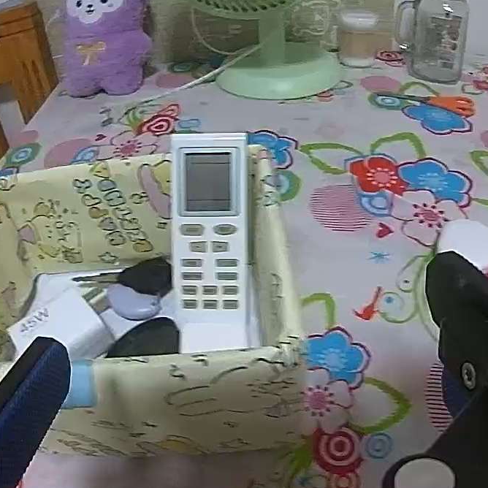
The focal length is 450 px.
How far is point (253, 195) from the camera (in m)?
0.264
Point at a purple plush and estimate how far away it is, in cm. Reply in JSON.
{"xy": [104, 40], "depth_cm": 55.9}
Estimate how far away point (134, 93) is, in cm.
59.9
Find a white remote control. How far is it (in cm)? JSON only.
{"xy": [210, 166], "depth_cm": 25.7}
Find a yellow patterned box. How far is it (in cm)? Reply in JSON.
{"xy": [100, 215], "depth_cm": 28.9}
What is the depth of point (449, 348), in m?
0.075
